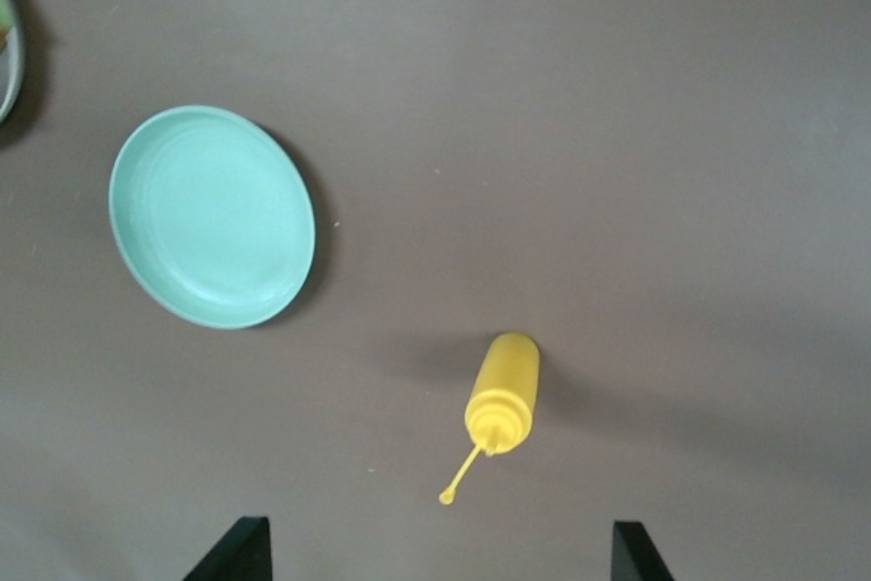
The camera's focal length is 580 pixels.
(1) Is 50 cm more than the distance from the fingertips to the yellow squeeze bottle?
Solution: Yes.
